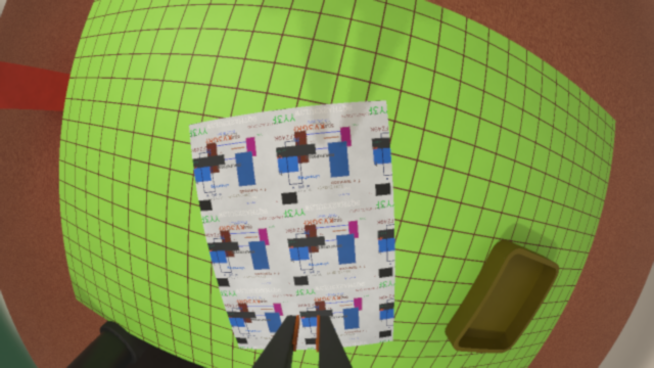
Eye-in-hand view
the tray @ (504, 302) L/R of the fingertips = Right
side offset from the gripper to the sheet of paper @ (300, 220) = Left 15 mm
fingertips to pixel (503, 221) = Right 232 mm, up 16 mm and forward 126 mm
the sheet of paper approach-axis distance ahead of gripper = 127 mm
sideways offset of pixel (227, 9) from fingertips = Left 99 mm
